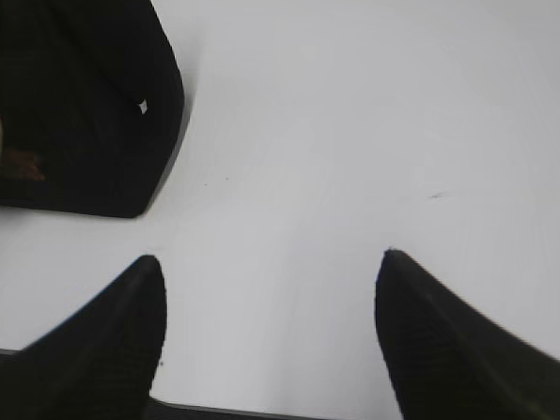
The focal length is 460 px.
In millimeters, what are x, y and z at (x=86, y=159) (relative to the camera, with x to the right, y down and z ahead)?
(-142, -37, 338)

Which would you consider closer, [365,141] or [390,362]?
[390,362]

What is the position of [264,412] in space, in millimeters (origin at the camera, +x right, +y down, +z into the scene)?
(-10, 136, 315)

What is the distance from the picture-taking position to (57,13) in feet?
0.910

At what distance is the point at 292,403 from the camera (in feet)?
1.038

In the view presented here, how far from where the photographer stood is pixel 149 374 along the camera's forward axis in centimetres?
10.9

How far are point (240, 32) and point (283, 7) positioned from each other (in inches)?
2.42

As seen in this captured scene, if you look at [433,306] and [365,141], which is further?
[365,141]

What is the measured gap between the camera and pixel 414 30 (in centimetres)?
49.1

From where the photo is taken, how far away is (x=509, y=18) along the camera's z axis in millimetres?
492

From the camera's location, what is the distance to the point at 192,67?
483 mm

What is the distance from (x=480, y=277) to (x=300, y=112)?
21.6 cm

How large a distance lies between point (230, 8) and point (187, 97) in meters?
0.139

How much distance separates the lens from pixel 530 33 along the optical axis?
0.478m

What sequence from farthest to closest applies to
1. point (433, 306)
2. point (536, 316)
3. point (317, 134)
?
point (317, 134) → point (536, 316) → point (433, 306)

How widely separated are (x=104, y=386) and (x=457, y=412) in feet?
0.195

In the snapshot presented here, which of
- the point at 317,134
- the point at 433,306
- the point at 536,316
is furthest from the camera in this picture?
the point at 317,134

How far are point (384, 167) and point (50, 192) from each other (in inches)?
11.01

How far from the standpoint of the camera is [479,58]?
1.523ft

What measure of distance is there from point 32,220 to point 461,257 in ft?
1.177

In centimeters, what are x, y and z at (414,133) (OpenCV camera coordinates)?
(12.4, -7.0, 42.3)

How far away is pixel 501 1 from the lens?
1.657ft
